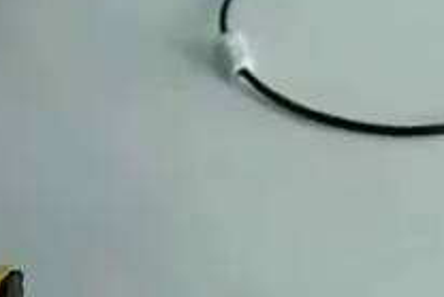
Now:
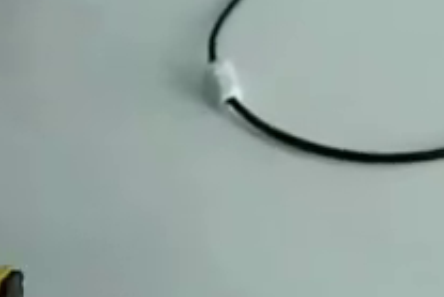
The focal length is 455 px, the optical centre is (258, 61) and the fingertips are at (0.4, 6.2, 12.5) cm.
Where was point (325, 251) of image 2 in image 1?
[337, 222]
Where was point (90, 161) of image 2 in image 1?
[98, 132]
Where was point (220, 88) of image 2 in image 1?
[232, 59]
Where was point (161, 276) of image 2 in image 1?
[170, 248]
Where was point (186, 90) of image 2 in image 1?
[196, 61]
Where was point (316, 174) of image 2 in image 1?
[327, 147]
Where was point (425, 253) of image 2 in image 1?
[435, 228]
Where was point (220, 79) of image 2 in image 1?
[231, 50]
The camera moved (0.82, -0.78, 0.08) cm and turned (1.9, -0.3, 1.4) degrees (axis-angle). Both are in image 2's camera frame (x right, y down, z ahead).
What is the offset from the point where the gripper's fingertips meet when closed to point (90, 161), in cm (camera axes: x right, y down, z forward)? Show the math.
Match in image 1: (98, 132)
Lens distortion: too large to triangulate
Depth by eye ~ 27.6 cm
Right of the camera ~ -10.9 cm
Down from the camera ~ 6.5 cm
From the fingertips = (right, down, depth) - fingertips = (-10.9, 6.5, 27.6) - (0.4, 6.2, 12.5) = (-11.3, 0.3, 15.1) cm
Would the fingertips close on that exact spot? no
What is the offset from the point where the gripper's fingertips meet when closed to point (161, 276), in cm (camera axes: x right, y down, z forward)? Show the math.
Match in image 1: (170, 248)
Lens distortion: too large to triangulate
Depth by eye ~ 21.3 cm
Right of the camera ~ -5.0 cm
Down from the camera ~ 11.1 cm
From the fingertips = (right, down, depth) - fingertips = (-5.0, 11.1, 21.3) - (0.4, 6.2, 12.5) = (-5.4, 4.9, 8.8) cm
Would the fingertips close on that exact spot? no
